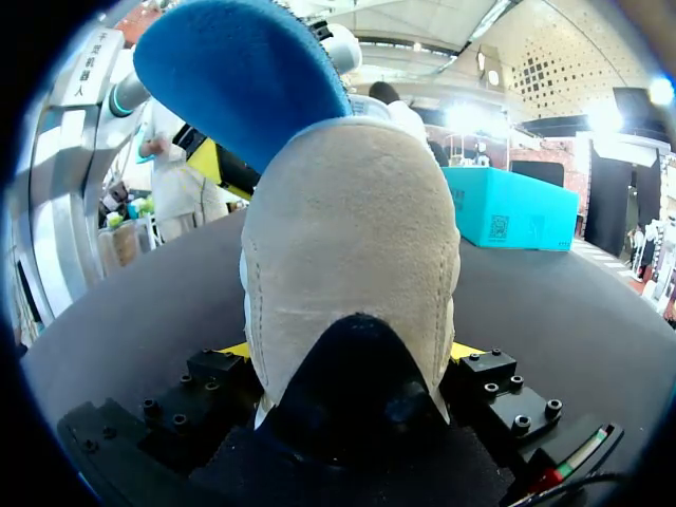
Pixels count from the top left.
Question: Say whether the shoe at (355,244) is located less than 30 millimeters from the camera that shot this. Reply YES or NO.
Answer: NO

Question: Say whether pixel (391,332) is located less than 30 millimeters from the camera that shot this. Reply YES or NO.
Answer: NO

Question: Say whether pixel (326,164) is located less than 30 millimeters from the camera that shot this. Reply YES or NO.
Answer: NO

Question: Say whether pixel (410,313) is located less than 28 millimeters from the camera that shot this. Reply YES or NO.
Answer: NO

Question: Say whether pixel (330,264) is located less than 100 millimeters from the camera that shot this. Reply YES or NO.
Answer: YES

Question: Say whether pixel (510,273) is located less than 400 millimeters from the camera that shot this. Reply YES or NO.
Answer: YES

